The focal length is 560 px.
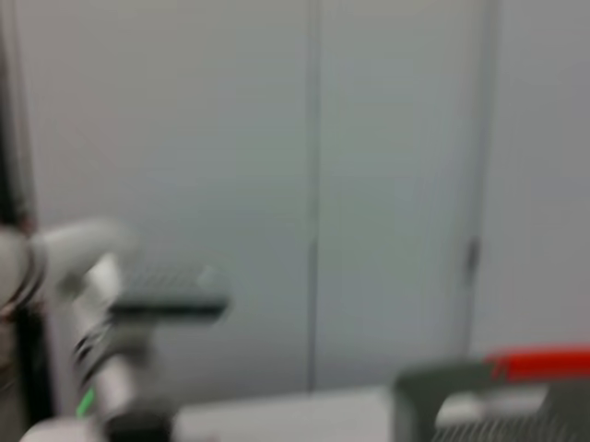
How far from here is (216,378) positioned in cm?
87.6

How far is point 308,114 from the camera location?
2.569ft

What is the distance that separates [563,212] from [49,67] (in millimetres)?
674

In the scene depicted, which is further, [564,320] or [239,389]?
[239,389]

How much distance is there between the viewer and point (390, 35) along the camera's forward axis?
0.768 m

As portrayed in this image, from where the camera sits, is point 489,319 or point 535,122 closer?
point 535,122

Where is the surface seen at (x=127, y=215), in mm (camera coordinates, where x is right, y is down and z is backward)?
(-245, -12, -794)

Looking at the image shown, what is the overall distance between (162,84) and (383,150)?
0.320 m

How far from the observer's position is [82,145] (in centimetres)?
76.1

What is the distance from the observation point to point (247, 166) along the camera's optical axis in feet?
2.598

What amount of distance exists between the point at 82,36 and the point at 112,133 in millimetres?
127

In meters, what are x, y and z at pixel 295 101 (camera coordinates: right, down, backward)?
(-0.008, -0.170, -0.776)

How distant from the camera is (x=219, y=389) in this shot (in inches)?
34.69

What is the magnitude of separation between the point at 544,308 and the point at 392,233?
23.1 centimetres

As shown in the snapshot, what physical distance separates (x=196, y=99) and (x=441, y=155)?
0.357m

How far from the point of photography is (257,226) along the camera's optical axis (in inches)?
32.15

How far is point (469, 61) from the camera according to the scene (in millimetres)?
784

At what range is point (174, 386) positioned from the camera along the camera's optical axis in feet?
2.869

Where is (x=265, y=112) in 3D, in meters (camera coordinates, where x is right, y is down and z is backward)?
(-0.050, -0.155, -0.776)

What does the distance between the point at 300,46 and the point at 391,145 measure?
0.619 feet
